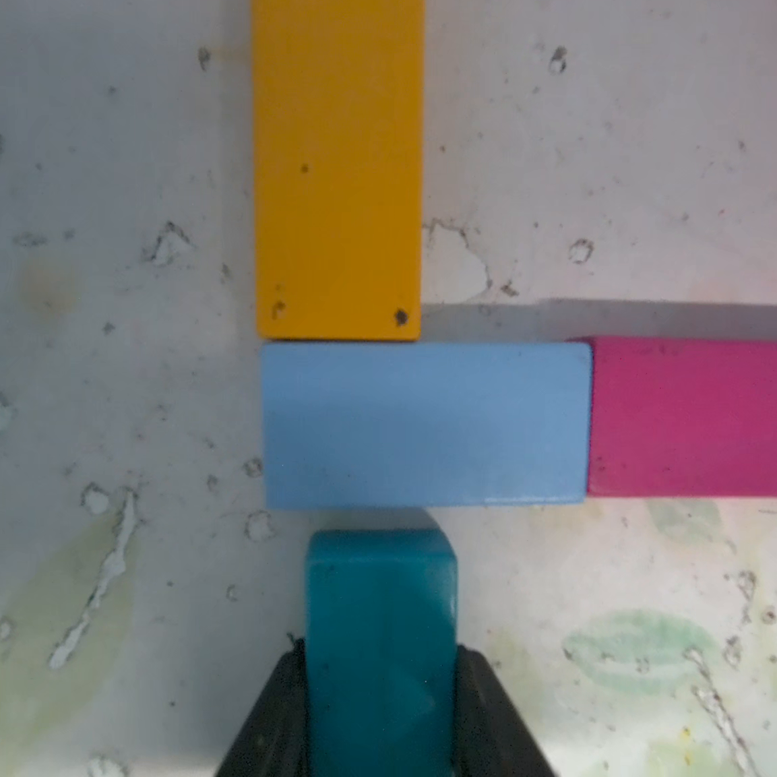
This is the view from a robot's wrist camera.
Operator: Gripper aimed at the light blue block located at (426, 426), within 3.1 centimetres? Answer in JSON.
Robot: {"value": false}
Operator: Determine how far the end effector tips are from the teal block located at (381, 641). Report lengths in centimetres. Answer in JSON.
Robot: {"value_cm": 1.6}
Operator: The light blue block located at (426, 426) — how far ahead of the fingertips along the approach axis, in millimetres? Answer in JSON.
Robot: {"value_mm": 6}
